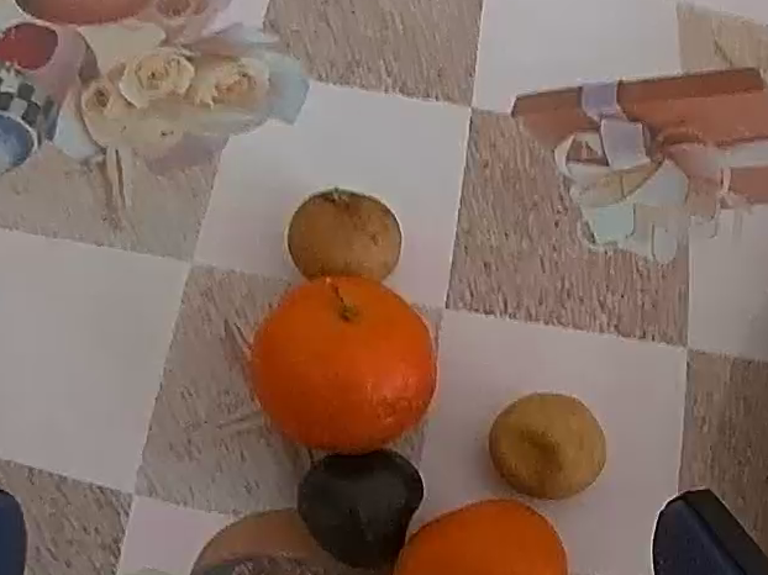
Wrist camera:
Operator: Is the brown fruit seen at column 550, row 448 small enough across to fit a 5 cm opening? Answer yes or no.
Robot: Yes
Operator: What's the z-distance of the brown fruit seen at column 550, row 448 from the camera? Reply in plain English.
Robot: The brown fruit seen at column 550, row 448 is at a depth of 15.7 cm.
